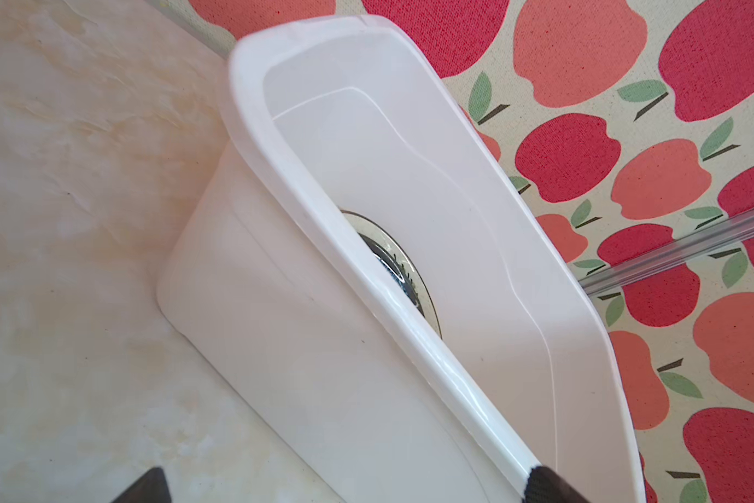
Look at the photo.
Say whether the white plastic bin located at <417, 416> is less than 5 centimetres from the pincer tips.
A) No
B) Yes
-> A
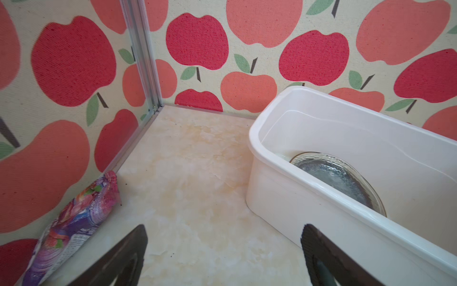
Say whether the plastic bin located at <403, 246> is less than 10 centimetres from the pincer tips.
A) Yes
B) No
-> B
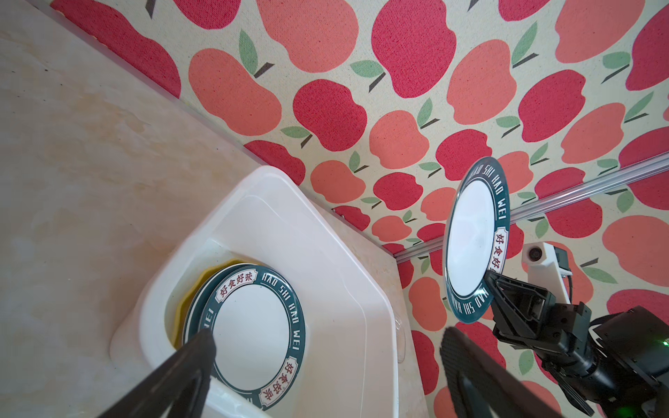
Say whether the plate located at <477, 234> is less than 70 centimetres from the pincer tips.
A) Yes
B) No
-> A
